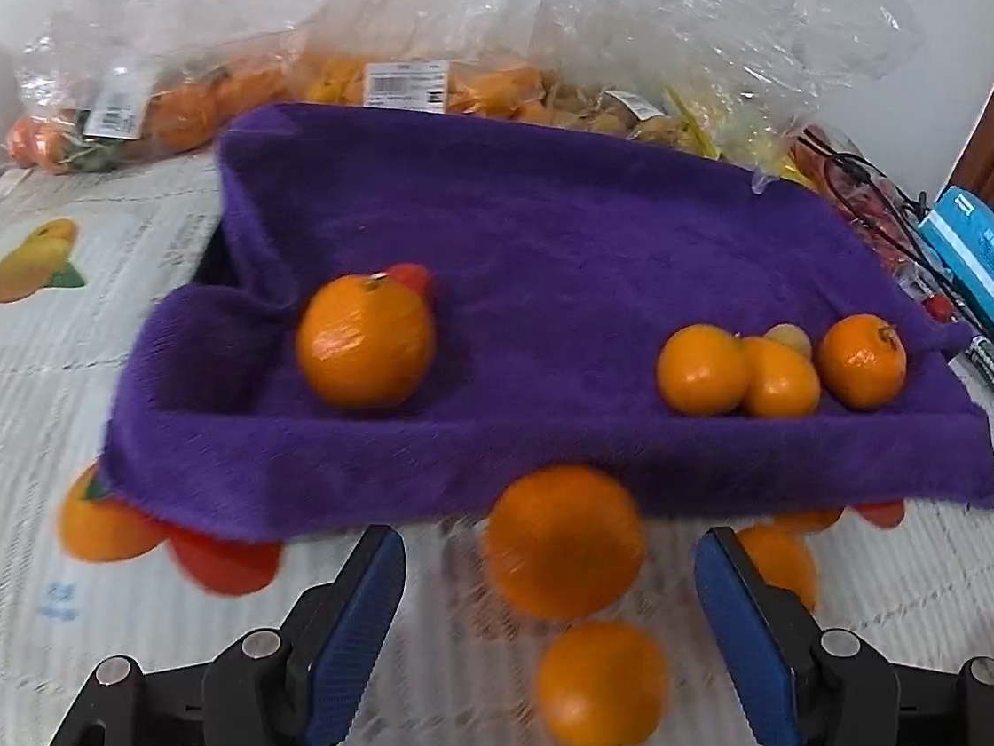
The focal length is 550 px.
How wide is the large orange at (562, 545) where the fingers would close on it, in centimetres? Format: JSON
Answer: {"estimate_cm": 4.0}
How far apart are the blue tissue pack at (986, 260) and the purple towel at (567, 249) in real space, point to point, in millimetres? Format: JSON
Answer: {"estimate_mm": 350}
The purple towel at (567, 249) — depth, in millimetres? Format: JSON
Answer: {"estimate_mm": 254}
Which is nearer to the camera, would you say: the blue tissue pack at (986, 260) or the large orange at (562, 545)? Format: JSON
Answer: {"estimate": "large orange"}
